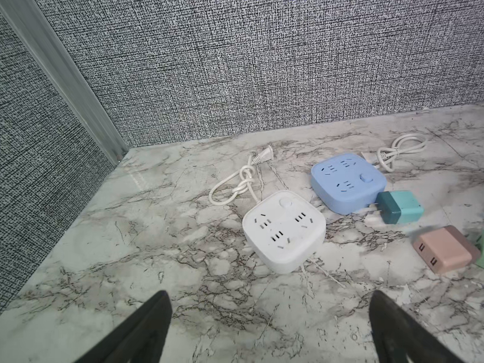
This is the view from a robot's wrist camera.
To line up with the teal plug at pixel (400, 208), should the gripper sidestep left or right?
Right
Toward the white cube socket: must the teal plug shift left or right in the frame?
Left
